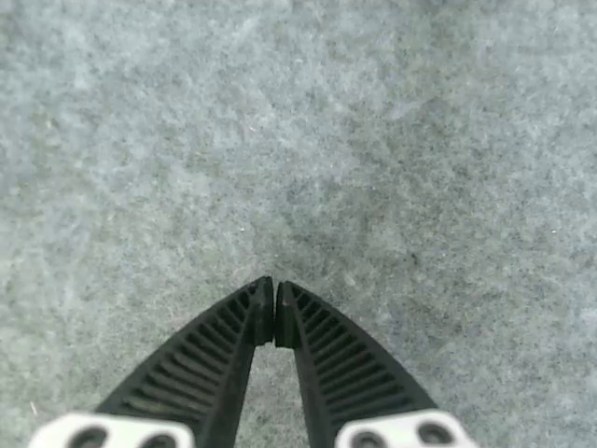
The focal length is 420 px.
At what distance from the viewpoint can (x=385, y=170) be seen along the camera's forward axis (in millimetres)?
144

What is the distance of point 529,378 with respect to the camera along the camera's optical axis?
0.154 metres

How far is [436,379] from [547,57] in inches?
4.74

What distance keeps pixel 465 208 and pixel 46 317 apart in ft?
0.466

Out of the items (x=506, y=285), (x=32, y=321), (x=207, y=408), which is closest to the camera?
(x=207, y=408)

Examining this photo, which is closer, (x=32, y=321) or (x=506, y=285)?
(x=32, y=321)

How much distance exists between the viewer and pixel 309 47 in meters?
0.138

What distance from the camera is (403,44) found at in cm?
14.2

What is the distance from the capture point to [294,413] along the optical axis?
141mm

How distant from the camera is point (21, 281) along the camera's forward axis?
13.0cm

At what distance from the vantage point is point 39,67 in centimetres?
12.8

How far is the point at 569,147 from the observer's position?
15.2cm

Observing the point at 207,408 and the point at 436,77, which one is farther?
the point at 436,77

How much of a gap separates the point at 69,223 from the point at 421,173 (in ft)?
0.378

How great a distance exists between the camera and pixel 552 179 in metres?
0.152

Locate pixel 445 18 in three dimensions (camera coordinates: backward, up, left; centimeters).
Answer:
(-14.4, 7.0, -4.7)

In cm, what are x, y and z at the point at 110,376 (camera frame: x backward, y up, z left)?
(-13.4, -4.8, 6.3)

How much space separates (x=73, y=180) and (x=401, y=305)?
0.114 meters

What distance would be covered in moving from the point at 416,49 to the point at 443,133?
29mm

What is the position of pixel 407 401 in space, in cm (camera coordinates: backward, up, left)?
(-8.0, -3.4, -1.9)

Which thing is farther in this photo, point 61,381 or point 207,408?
point 61,381

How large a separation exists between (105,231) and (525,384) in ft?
0.508

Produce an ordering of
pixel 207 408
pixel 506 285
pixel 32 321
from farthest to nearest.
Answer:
1. pixel 506 285
2. pixel 32 321
3. pixel 207 408
